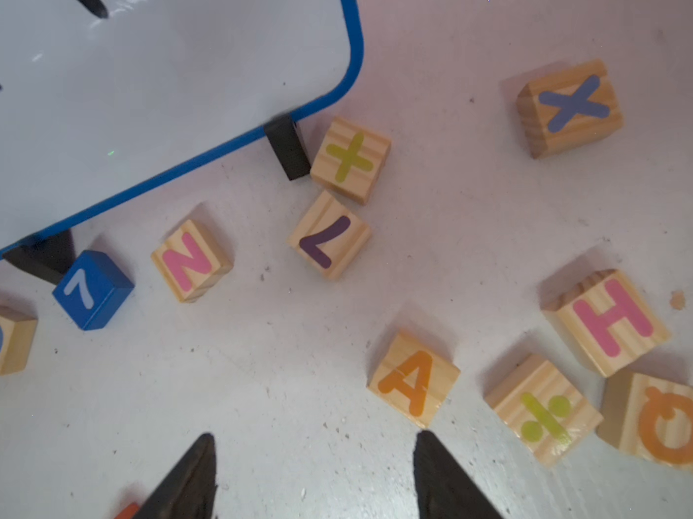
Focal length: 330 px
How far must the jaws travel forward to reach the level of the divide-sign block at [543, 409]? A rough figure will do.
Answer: 0.04 m or so.
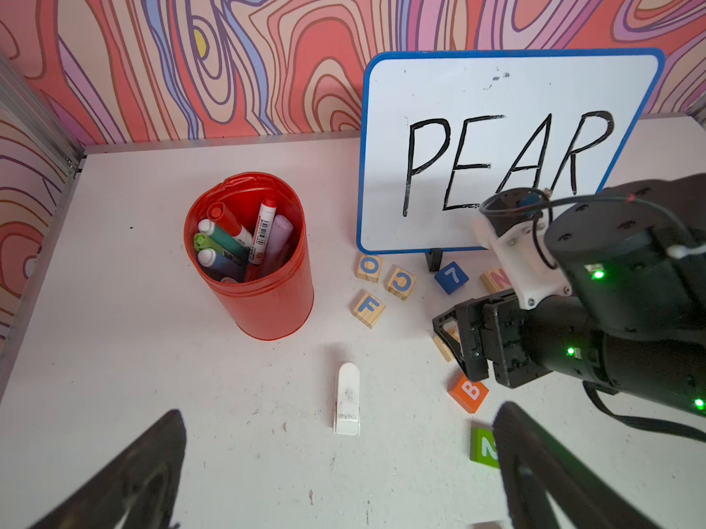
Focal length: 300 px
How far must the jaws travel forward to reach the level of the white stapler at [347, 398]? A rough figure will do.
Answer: 0.14 m or so.
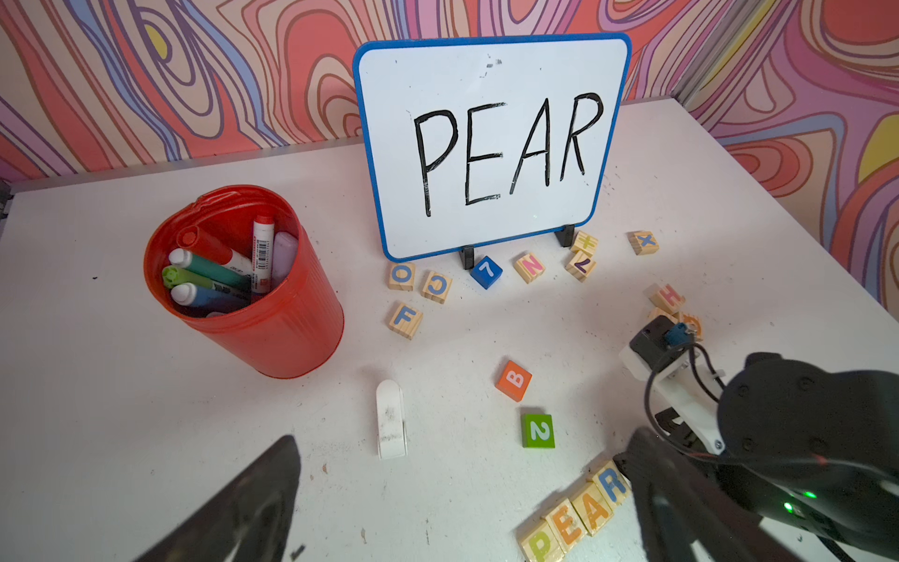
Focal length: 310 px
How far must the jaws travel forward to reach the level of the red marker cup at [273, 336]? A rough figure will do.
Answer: 0.13 m or so.
